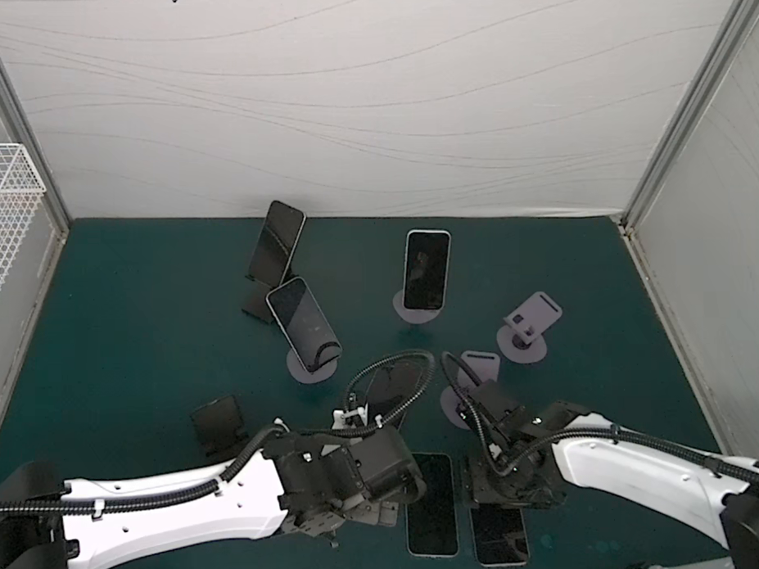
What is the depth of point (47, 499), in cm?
44.0
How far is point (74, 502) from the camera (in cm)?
44.5
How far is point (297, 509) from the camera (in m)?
0.52
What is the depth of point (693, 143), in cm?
109.4
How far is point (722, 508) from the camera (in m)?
0.47
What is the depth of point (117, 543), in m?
0.44
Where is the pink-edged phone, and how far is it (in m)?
(381, 386), 0.990 m
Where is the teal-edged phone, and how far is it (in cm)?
(431, 533), 87.3 cm
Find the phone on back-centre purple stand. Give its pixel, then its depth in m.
(293, 303), 0.949 m
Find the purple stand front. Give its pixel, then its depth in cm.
(522, 339), 99.6 cm
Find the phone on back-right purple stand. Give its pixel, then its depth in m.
(426, 273), 1.024 m
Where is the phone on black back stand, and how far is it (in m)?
(264, 267), 1.060 m
